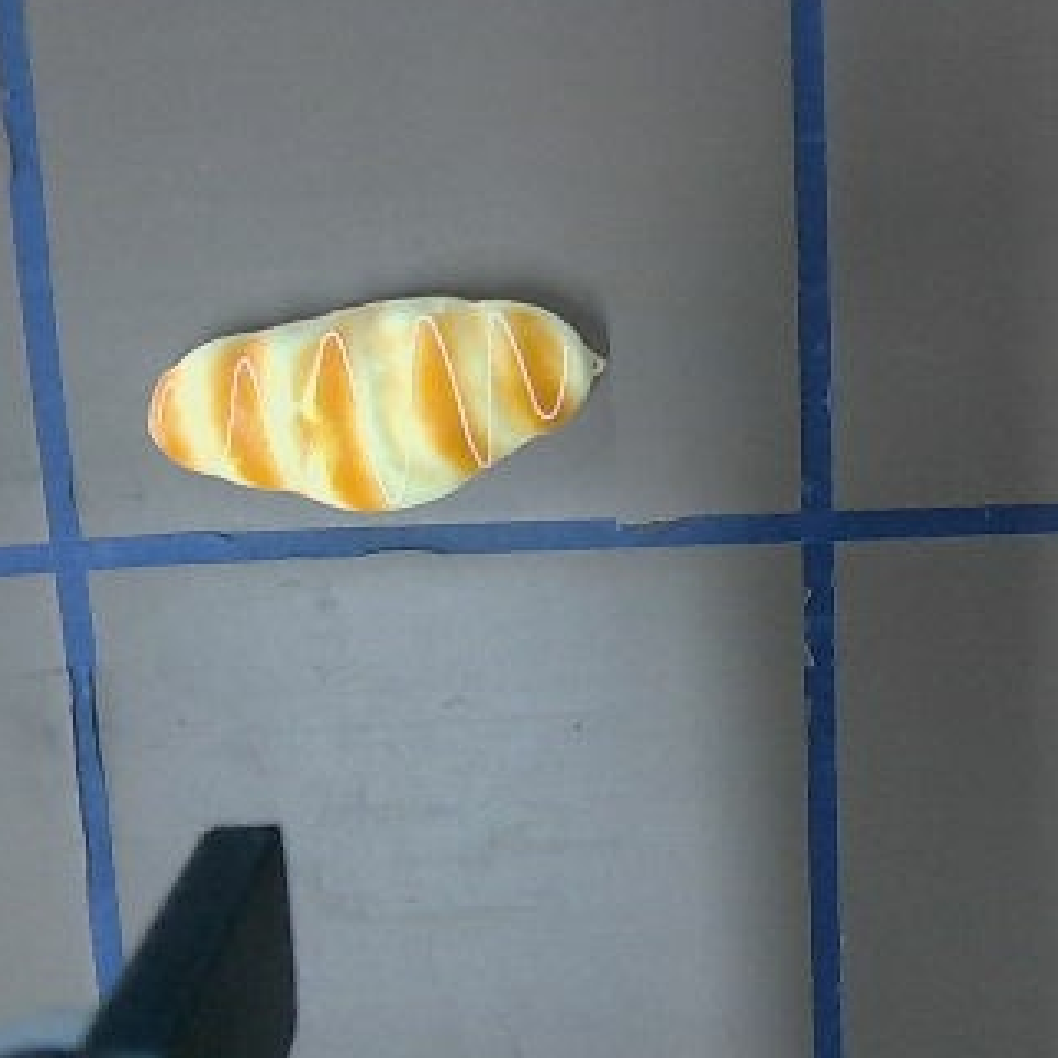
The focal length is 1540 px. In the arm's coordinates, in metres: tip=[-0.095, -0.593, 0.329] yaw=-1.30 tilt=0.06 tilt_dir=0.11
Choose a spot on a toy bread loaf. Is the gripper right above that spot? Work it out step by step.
Toy bread loaf: at (380, 400)
Going straight down, the gripper lands at: (695, 440)
Error right in the image ≈ -0.092 m
Error up in the image ≈ 0.018 m
Image right, in the arm's axes = (cos(yaw), sin(yaw)) = (cos(-1.30), sin(-1.30)) = (0.267, -0.964)
Image up, in the arm's axes = (-sin(yaw), cos(yaw)) = (0.964, 0.267)
Move = error right · image right + error up · image up = -0.092 · (0.267, -0.964) + 0.018 · (0.964, 0.267) = (-0.007, 0.093) m
Target = tip + move = (-0.095, -0.593) + (-0.007, 0.093) = (-0.102, -0.500) m
Length of the move = √((-0.007)² + 0.093²) = 0.093 m
Lined up (within 0.02 m)? 0.093 ≥ 0.02, so no
